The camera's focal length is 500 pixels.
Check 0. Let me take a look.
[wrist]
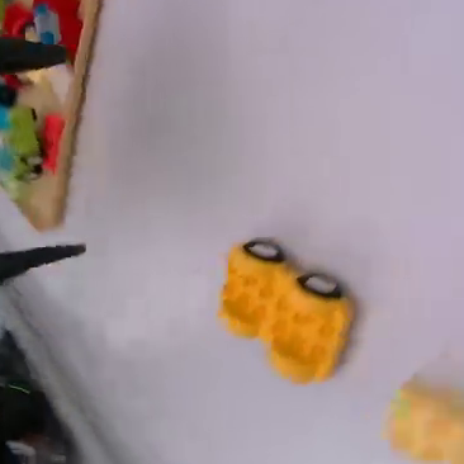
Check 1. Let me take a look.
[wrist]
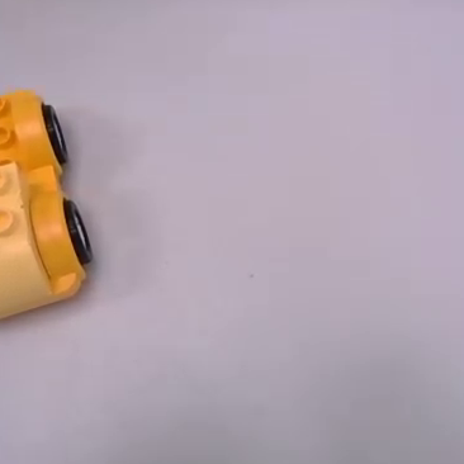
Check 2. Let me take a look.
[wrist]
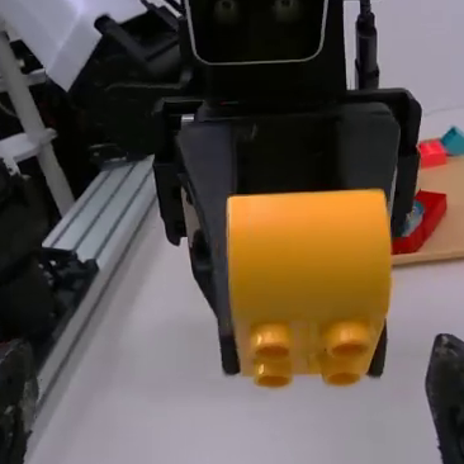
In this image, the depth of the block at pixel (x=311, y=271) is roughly 9.5 cm.
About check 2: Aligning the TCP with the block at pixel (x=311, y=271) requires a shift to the right.
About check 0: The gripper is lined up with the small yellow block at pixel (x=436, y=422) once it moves 9.9 cm to the right and 13.6 cm down.
